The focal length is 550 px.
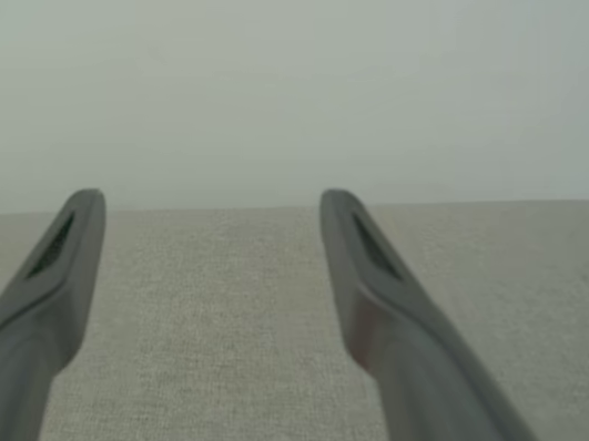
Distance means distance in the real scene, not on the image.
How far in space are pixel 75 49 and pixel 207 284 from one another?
380 millimetres

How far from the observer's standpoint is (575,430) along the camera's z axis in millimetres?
288

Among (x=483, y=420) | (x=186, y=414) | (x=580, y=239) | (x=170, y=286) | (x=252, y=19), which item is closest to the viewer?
(x=483, y=420)

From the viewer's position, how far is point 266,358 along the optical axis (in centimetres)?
31.9

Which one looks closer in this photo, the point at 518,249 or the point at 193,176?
the point at 518,249

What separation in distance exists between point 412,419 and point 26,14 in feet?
2.149

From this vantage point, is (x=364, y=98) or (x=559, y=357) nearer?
(x=559, y=357)

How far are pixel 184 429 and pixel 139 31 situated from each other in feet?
1.529

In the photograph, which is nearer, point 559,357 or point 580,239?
point 559,357

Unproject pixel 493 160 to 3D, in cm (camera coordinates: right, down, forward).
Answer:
(22.5, -7.1, 66.9)

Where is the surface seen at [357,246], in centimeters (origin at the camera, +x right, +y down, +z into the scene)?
(1.0, 0.4, 9.5)

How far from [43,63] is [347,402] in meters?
0.530

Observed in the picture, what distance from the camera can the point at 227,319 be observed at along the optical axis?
34.8cm

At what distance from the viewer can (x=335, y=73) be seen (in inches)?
24.35

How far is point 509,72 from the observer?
62.2cm

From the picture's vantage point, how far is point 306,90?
626 millimetres

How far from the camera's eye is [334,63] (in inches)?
24.16

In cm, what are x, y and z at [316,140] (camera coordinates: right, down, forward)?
(2.5, -9.6, 65.4)

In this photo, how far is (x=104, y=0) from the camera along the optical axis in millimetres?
574

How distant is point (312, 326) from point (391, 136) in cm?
36.3

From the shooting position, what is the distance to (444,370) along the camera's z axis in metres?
0.076

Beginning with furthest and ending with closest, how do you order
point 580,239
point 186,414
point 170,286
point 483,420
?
point 580,239, point 170,286, point 186,414, point 483,420

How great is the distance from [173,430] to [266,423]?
0.046 meters
